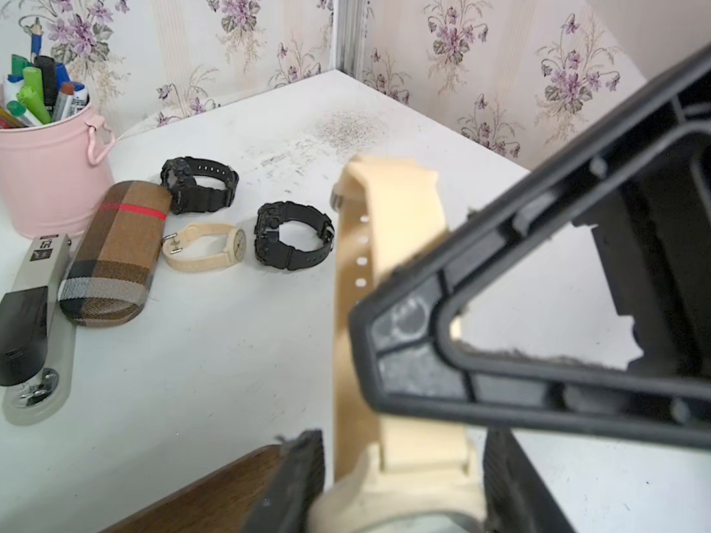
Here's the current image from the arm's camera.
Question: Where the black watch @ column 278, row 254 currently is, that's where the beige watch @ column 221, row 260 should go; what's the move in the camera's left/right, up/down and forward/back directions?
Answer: Right 5.3cm, up 0.5cm, forward 0.2cm

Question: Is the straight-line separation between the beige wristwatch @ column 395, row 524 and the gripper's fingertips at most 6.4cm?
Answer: Yep

